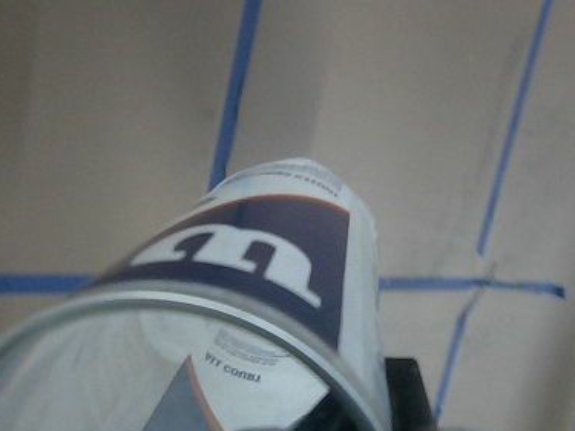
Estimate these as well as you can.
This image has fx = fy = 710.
Q: How far into the scene is point x=353, y=371, counting from the camera? Roughly is fine.
A: Looks like 13 cm.
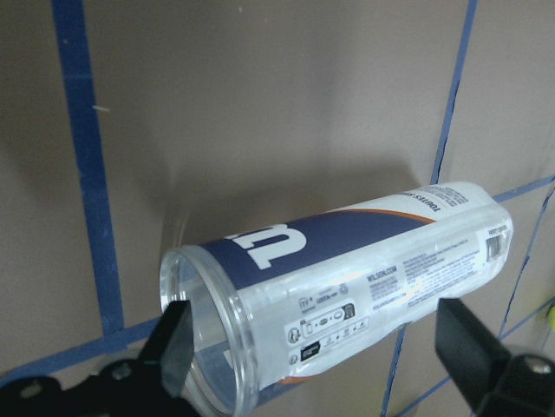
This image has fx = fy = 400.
Q: How far into the scene is point x=273, y=144, counting from the camera? Roughly is fine.
A: Looks like 20 cm.
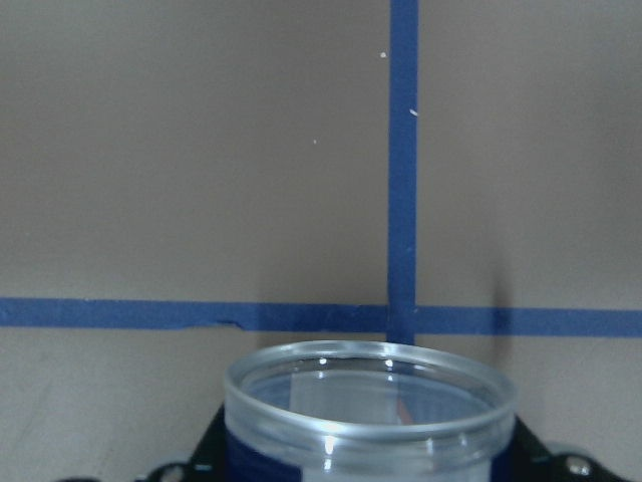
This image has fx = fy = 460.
Q: How far into the scene is point x=466, y=212, counting from the camera? Roughly is fine.
A: Looks like 17 cm.
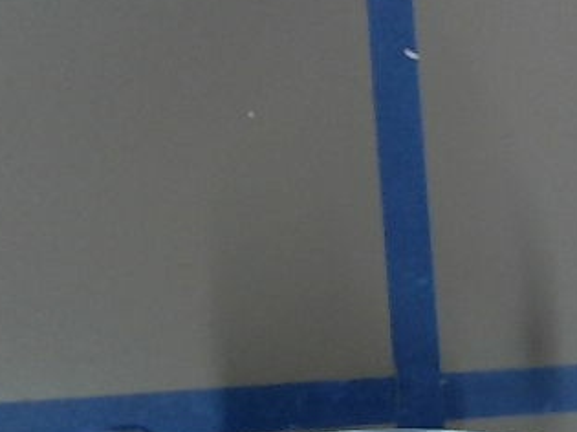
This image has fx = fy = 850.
Q: How far into the scene is point x=464, y=10, counting from the camera? Roughly is fine.
A: Looks like 18 cm.
